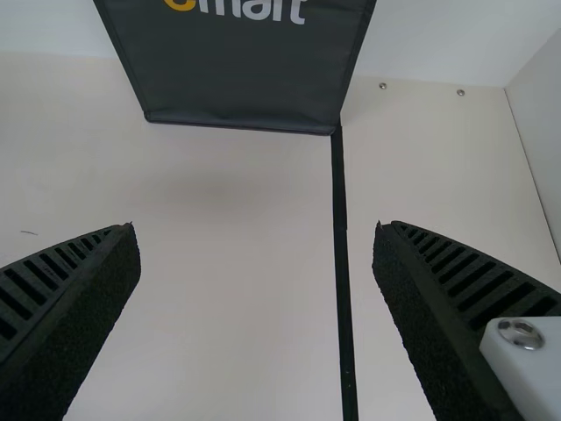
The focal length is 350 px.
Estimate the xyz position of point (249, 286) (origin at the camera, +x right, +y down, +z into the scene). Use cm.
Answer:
(-4.0, 9.6, 43.4)

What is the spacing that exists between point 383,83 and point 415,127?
0.102m

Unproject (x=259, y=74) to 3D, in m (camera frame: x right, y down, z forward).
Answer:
(-0.029, -0.175, 0.442)

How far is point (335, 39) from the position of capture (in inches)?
15.41

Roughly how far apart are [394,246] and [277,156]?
43.1 centimetres

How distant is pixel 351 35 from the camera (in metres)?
0.385

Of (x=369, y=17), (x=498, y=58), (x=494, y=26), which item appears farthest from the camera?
(x=498, y=58)

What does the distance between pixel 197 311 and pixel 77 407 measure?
156 mm

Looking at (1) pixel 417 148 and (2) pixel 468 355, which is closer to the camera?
(2) pixel 468 355

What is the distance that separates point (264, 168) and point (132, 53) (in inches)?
8.82

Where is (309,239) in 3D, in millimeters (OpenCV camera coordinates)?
(39, 39, 466)

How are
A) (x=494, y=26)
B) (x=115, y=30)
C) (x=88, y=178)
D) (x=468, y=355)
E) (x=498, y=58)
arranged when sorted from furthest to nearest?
(x=498, y=58) → (x=494, y=26) → (x=88, y=178) → (x=115, y=30) → (x=468, y=355)

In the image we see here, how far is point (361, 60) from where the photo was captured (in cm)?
57.9

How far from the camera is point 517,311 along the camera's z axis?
70 millimetres

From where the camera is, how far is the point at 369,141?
1.780 feet

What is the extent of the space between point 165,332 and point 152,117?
316mm

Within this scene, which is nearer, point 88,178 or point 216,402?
point 216,402

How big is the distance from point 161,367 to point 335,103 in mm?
403

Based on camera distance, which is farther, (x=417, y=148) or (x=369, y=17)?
(x=417, y=148)

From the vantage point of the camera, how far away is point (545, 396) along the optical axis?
0.054m

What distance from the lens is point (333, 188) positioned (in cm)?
50.2

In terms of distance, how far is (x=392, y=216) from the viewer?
490 mm

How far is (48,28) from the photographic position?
0.539 m
